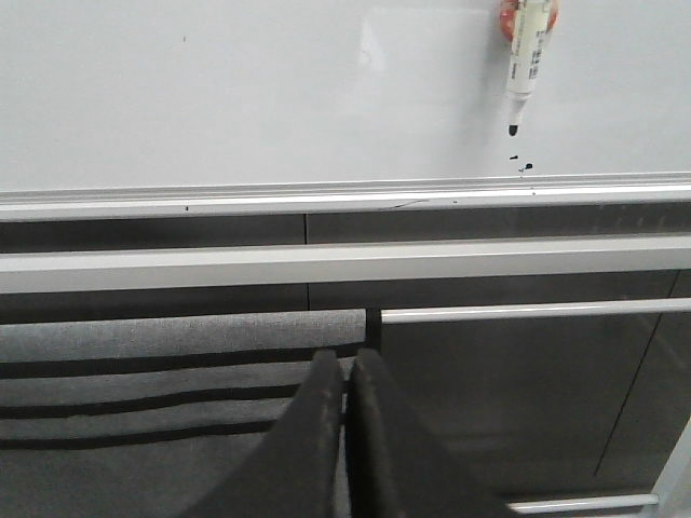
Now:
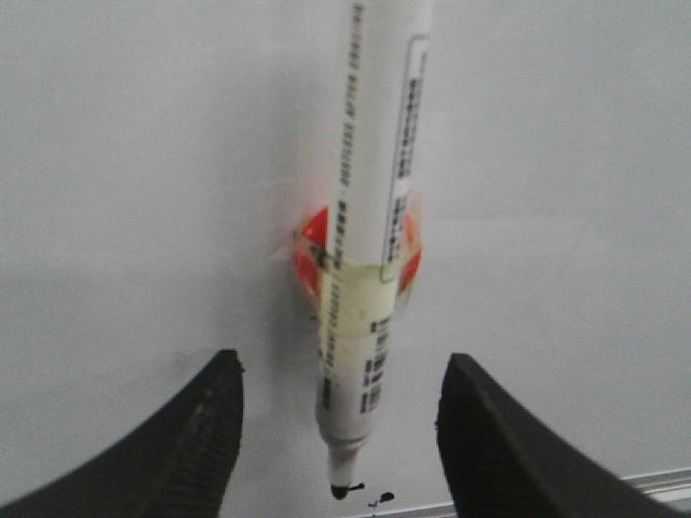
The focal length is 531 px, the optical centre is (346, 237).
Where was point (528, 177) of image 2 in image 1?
out of view
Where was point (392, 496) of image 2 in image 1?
[531, 166]
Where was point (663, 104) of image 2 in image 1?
out of view
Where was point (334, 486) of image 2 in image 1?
[511, 126]
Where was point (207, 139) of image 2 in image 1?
out of view
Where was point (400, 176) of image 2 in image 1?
out of view
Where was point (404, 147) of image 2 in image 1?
out of view
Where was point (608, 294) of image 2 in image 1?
[658, 43]
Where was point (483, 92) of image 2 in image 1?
out of view
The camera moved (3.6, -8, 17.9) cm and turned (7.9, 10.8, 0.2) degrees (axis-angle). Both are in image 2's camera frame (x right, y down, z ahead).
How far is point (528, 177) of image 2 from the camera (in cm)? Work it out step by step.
Match in image 1: out of view, so can't triangulate
Depth ~ 13.3 cm
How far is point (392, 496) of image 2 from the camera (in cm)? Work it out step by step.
Match in image 1: (531, 166)
Lens distortion: small
With the camera's turn undone = (531, 166) rotated by (-7.9, -10.8, -0.2) degrees = (423, 241)
Disparity in y = 241 - 496 = -255 px
Pixels from centre = 241 - 237 = 4 px
Depth = (focal length * move down - pixels from centre * move ahead) / disparity = (531 * (-8) - 4 * 17.9) / (-255) = (-4248 - 71.6) / (-255) = -4319.6 / (-255) = 16.9 cm
